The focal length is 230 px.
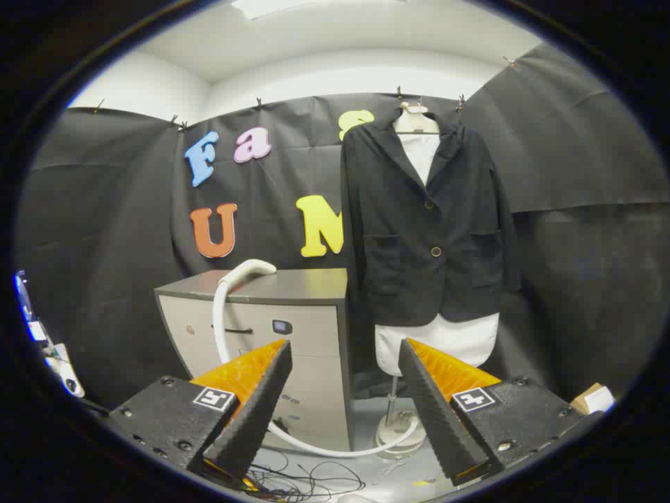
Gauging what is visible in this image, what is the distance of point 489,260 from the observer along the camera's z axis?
433mm

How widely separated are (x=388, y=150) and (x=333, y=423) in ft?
2.874

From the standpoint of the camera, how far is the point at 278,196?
41.28 inches

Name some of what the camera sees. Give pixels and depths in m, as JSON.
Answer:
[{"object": "dark buttoned jacket", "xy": [431, 223], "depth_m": 0.455}, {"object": "white mannequin torso", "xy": [438, 339], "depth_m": 0.471}]

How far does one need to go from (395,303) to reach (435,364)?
0.408 meters

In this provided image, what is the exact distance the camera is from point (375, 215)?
0.487 meters

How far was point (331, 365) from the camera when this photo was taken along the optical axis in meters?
0.457

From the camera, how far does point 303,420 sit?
0.489 metres

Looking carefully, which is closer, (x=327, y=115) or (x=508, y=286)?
(x=508, y=286)

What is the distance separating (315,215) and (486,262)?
2.507ft

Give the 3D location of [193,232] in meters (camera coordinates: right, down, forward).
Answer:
(-0.859, -0.131, 1.162)

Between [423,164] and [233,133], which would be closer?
[423,164]

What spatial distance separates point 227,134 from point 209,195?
1.495 feet

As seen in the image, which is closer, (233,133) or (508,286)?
(508,286)

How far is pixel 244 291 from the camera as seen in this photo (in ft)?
1.594

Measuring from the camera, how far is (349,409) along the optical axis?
0.472 m

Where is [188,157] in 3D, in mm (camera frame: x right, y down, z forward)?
(-976, -706, 1112)

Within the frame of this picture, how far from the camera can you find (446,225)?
447mm
